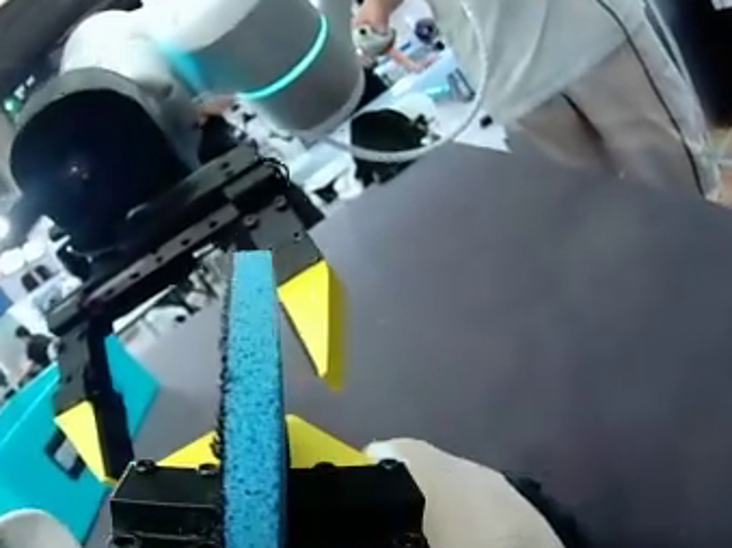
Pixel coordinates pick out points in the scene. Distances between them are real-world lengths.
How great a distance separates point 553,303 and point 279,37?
0.272 metres

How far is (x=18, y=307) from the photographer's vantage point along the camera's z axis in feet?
16.499

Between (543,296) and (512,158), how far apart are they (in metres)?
0.303

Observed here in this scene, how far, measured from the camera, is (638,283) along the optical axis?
10.35 inches

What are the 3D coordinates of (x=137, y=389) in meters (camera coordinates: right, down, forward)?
(-0.344, 0.185, 0.626)

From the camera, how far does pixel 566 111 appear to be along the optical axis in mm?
695

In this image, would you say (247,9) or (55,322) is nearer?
(55,322)

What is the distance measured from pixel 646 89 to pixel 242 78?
26.06 inches

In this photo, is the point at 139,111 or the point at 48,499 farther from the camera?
the point at 48,499

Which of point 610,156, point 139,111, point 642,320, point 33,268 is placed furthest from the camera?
point 33,268

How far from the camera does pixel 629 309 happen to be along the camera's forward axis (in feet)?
0.829

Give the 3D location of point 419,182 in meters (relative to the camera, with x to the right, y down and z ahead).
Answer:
(0.091, -0.147, 0.735)

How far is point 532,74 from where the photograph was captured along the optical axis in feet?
2.190

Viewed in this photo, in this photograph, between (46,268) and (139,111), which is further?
(46,268)

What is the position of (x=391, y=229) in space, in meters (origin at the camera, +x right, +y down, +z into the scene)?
(0.037, -0.061, 0.643)

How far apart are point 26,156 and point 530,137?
764 millimetres

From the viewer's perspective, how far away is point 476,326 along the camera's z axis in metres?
0.346

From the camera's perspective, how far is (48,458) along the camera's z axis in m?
0.392

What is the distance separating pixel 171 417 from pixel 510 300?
452mm

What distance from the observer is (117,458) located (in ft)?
0.470

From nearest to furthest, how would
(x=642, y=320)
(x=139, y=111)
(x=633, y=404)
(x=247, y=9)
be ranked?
(x=139, y=111) → (x=633, y=404) → (x=642, y=320) → (x=247, y=9)

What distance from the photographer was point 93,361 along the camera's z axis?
0.167 meters

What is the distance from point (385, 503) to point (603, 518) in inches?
5.99
